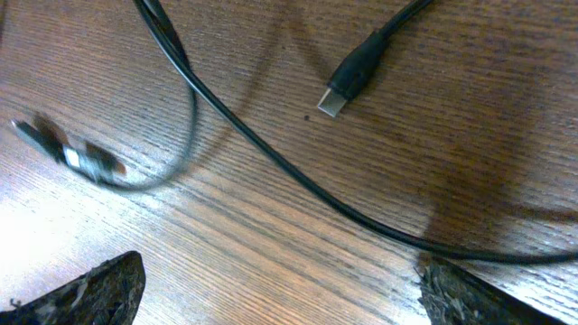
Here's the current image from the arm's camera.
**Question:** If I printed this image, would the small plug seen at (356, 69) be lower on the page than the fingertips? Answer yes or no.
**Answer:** no

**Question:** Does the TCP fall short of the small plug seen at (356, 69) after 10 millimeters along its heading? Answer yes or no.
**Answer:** yes

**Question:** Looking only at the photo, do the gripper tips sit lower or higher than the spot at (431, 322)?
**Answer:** higher

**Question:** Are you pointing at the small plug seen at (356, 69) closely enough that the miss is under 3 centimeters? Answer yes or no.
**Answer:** no

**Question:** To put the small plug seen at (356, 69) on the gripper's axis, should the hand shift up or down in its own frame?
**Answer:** up

